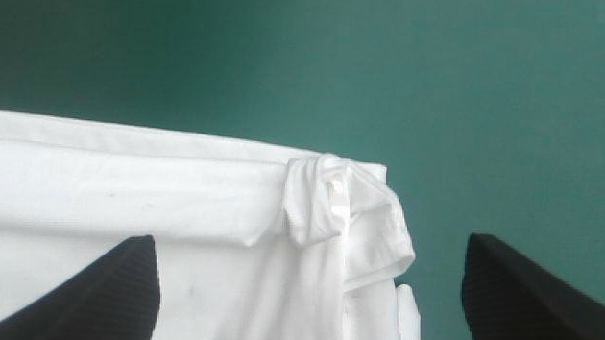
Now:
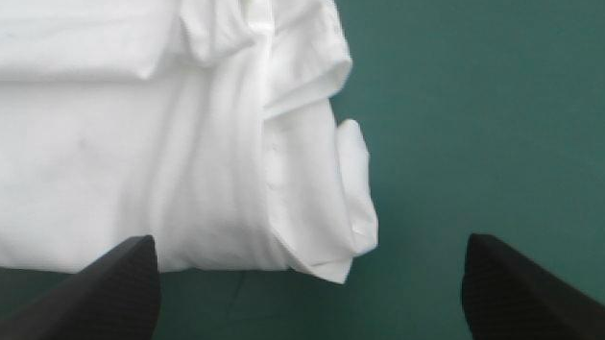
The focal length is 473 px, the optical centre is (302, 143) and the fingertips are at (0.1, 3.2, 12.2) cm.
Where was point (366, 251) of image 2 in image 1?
out of view
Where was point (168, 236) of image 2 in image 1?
out of view
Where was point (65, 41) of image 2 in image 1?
[191, 213]
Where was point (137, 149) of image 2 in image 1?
[233, 299]
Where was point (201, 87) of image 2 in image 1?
[290, 256]
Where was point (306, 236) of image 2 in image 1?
out of view
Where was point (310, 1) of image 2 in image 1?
[382, 200]
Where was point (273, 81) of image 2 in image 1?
[349, 259]
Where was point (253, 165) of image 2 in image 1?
[333, 332]
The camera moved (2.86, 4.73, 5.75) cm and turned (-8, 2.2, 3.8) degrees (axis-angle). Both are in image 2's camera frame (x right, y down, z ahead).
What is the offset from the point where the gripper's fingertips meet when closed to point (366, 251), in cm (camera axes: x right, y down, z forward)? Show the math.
Same point in image 1: out of view, so can't triangulate
Depth by eye ~ 19.2 cm
Right of the camera = (x - centre x) * depth / focal length = (366 - 302) * 19.2 / 473 = 2.6 cm
Down from the camera = (y - centre y) * depth / focal length = (251 - 143) * 19.2 / 473 = 4.4 cm
From the fingertips = (right, down, depth) - fingertips = (2.6, 4.4, 19.2) - (0.1, 3.2, 12.2) = (2.5, 1.2, 7.0) cm
Between the fingers? no
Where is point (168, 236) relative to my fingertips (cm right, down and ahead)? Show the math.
Same point in image 1: out of view, so can't triangulate
Depth by eye ~ 19.2 cm
Right of the camera = (x - centre x) * depth / focal length = (168 - 302) * 19.2 / 473 = -5.4 cm
Down from the camera = (y - centre y) * depth / focal length = (236 - 143) * 19.2 / 473 = 3.8 cm
From the fingertips = (right, down, depth) - fingertips = (-5.4, 3.8, 19.2) - (0.1, 3.2, 12.2) = (-5.5, 0.6, 7.0) cm
Between the fingers? no
